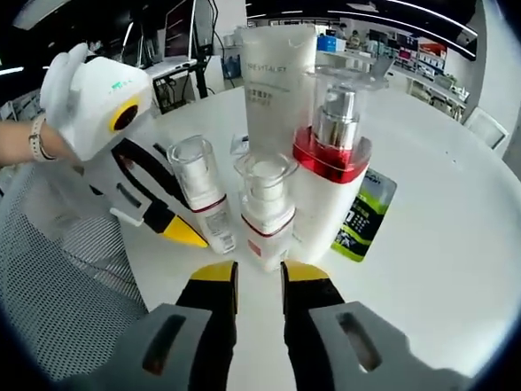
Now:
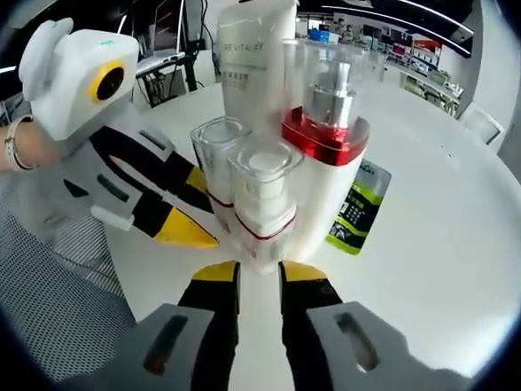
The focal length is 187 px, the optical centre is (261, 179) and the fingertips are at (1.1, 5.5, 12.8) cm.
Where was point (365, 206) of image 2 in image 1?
[370, 215]
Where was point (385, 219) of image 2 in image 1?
[390, 227]
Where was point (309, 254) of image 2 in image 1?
[315, 259]
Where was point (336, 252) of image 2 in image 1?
[340, 258]
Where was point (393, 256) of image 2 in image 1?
[396, 262]
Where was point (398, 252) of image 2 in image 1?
[400, 258]
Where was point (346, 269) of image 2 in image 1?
[349, 275]
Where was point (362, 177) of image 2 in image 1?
[368, 187]
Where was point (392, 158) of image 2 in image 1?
[396, 167]
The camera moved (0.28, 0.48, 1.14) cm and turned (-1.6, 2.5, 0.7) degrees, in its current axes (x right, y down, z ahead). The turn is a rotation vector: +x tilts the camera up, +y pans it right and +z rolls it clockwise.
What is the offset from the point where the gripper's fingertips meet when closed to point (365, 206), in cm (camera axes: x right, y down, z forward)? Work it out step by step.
Same point in image 1: (370, 215)
Lens distortion: too large to triangulate
Depth by eye ≈ 19.3 cm
Right of the camera ≈ 12.2 cm
Down from the camera ≈ 3.2 cm
From the fingertips = (right, down, depth) - fingertips = (12.2, 3.2, 19.3) - (1.1, 5.5, 12.8) = (11.1, -2.3, 6.5) cm
Would the fingertips close on that exact spot? no
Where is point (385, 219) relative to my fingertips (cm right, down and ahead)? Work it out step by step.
Same point in image 1: (390, 227)
Lens distortion: too large to triangulate
Depth by eye ≈ 18.1 cm
Right of the camera ≈ 14.7 cm
Down from the camera ≈ 4.8 cm
From the fingertips = (right, down, depth) - fingertips = (14.7, 4.8, 18.1) - (1.1, 5.5, 12.8) = (13.6, -0.7, 5.3) cm
Would the fingertips close on that exact spot? no
